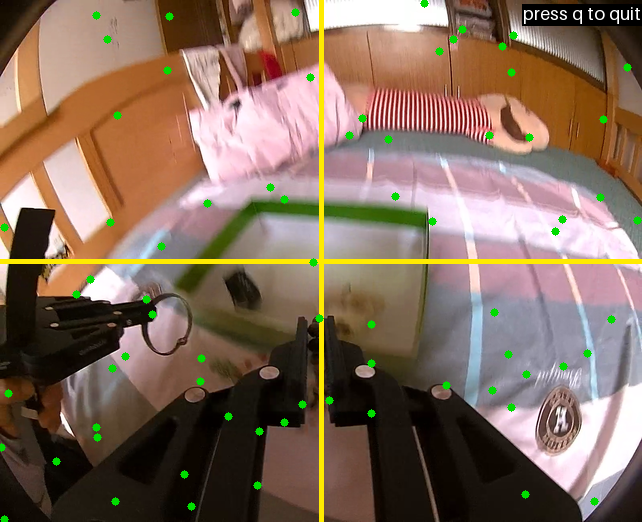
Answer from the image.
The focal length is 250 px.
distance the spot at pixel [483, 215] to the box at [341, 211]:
28.5cm
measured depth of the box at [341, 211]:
35.2cm
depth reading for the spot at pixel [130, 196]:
50.9cm
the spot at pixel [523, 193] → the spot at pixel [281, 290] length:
59.1cm
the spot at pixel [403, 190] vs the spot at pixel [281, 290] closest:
The spot at pixel [281, 290]
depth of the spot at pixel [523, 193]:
42.7cm
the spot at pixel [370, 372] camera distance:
7.8cm
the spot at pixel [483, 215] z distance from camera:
38.9cm
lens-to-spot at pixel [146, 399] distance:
22.6cm
